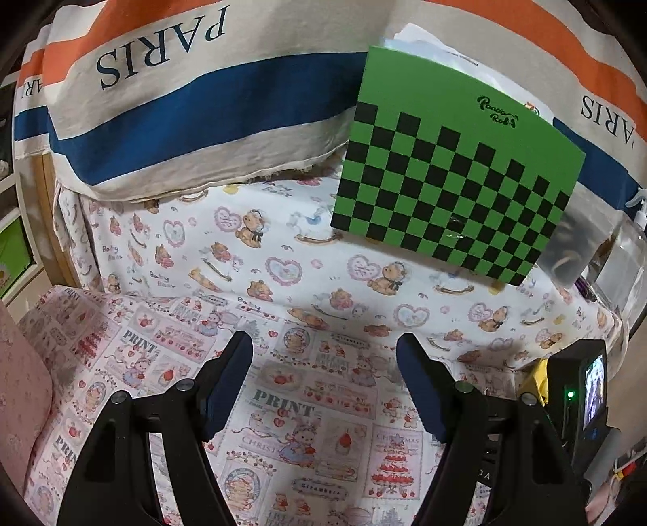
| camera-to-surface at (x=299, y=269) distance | 0.23 m |
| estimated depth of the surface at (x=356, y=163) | 0.15 m |
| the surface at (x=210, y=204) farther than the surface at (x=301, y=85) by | 0.05 m |
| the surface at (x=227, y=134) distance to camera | 0.17 m |
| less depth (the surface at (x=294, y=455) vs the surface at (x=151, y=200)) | the surface at (x=294, y=455) |
